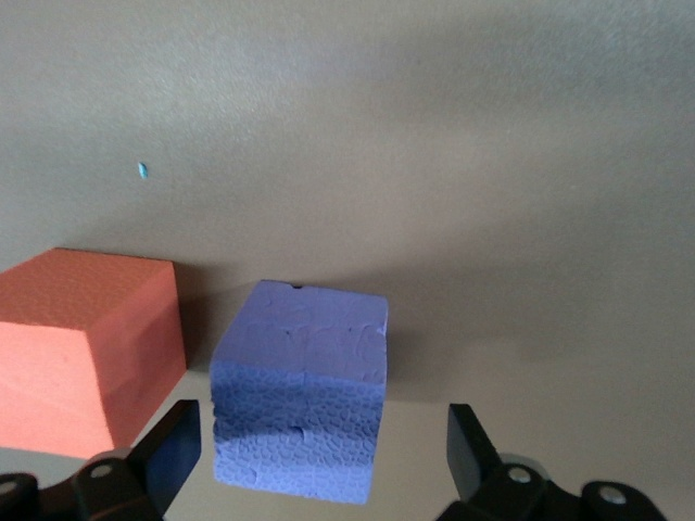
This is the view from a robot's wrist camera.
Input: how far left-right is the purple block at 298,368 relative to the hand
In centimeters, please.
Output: Something like 0.7 centimetres left.
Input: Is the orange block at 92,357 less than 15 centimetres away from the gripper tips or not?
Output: Yes
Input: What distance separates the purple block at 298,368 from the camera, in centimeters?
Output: 14.0 centimetres or so.
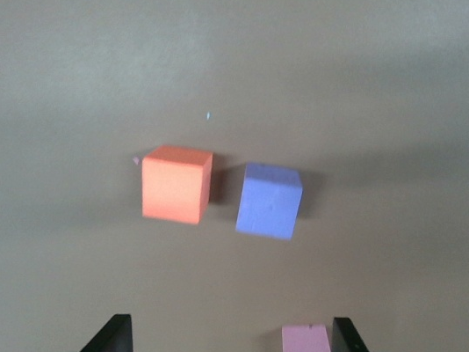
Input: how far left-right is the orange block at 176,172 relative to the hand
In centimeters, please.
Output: Something like 6.8 centimetres left.
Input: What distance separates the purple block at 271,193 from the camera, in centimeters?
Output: 34.3 centimetres or so.
